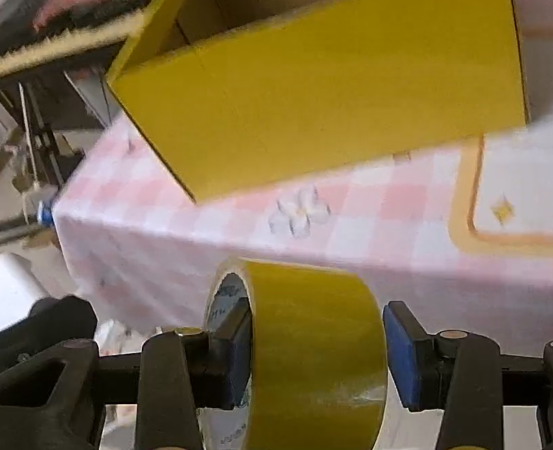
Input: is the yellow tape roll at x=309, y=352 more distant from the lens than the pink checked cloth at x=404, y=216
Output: Nope
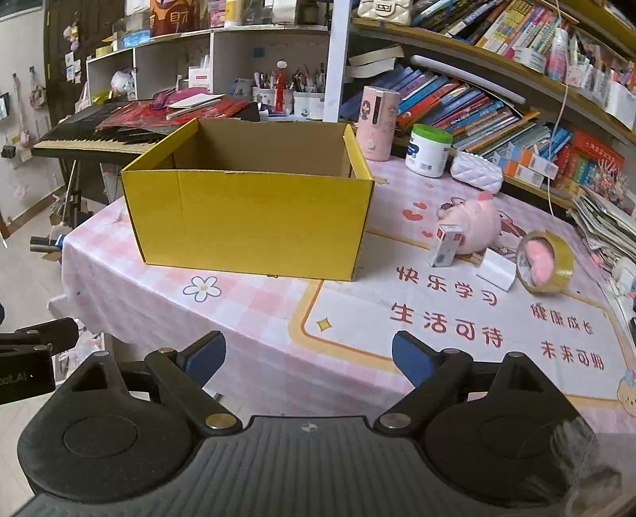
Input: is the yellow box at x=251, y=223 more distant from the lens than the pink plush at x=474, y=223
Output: Nope
